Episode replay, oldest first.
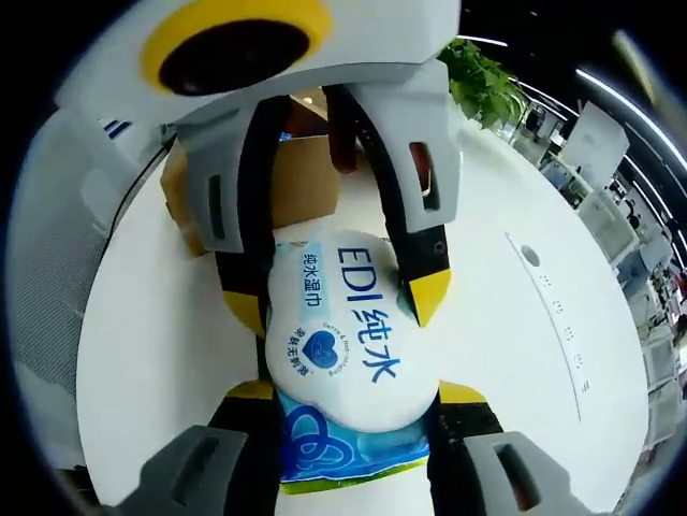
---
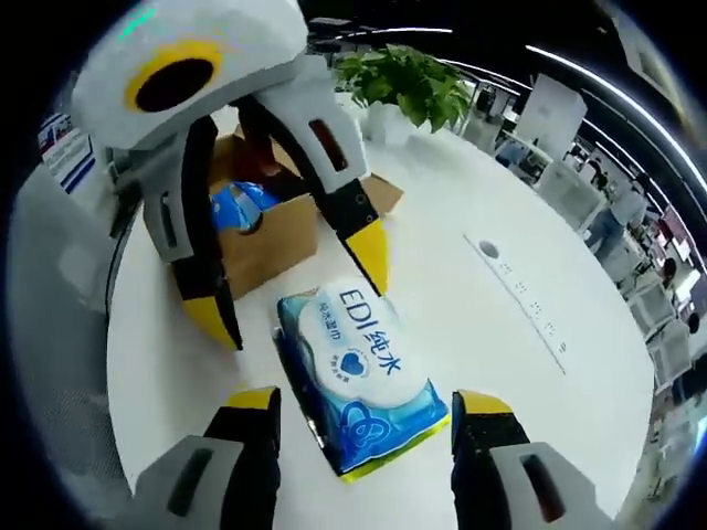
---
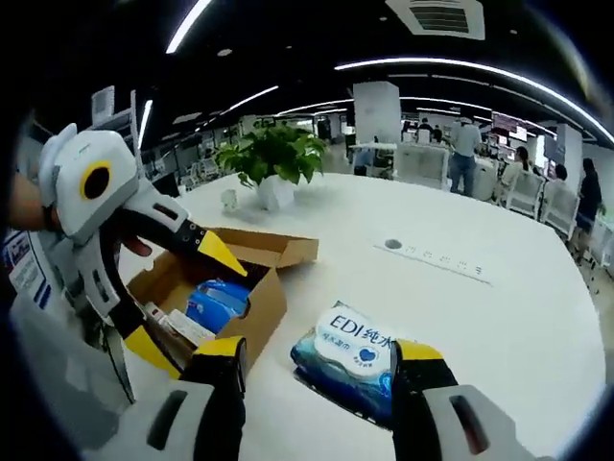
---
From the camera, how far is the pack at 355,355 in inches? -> It's 6.8 in away.
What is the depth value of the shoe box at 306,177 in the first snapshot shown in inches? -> 7.0 in, roughly.
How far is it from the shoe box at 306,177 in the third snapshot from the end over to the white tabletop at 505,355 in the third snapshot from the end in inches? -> The distance is about 9.5 in.
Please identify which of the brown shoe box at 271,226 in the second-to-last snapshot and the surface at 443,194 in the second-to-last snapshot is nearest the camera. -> The brown shoe box at 271,226 in the second-to-last snapshot, it seems.
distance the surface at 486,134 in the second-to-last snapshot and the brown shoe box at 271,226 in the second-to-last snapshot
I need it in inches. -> Estimated: 230.1 in.
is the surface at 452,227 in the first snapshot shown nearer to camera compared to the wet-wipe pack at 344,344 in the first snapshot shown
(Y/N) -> N
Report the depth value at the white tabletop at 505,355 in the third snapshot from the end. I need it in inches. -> Roughly 6.8 in.
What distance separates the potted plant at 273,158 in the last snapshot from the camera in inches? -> Close to 23.2 in.
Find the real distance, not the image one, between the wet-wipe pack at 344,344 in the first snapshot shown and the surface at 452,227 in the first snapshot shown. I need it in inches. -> Roughly 9.1 in.
